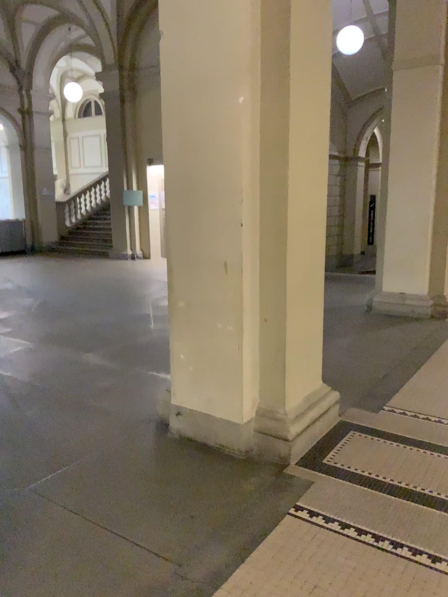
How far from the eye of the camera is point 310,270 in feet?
10.1

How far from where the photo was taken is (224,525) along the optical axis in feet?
7.72

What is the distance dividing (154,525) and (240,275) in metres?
1.35

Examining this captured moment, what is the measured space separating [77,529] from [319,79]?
2725 millimetres

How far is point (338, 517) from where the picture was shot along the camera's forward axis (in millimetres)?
2385

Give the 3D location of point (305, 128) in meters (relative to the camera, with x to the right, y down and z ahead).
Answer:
(0.47, -0.98, 2.89)

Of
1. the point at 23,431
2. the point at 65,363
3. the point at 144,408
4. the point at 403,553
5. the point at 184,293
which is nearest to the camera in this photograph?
the point at 403,553

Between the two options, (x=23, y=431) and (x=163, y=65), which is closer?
(x=163, y=65)

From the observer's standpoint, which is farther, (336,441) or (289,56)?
(336,441)

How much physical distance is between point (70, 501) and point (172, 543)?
65cm

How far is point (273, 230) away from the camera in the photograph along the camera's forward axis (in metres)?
2.89

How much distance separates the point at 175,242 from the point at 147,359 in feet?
6.83

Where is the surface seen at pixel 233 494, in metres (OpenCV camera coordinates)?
(0.04, 1.03, 2.60)

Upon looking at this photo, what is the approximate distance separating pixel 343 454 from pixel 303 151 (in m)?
1.80

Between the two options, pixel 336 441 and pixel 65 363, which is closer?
pixel 336 441

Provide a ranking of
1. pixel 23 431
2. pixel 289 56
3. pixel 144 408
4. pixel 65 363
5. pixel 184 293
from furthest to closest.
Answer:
pixel 65 363 → pixel 144 408 → pixel 23 431 → pixel 184 293 → pixel 289 56

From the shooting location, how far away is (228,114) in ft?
8.77

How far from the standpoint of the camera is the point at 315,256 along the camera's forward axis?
3.08 metres

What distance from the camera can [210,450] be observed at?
3072 millimetres

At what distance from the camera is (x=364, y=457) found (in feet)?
9.68

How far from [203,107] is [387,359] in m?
3.01

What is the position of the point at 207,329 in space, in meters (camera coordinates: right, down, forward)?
(-0.10, 0.19, 3.00)

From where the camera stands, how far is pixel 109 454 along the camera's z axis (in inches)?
119
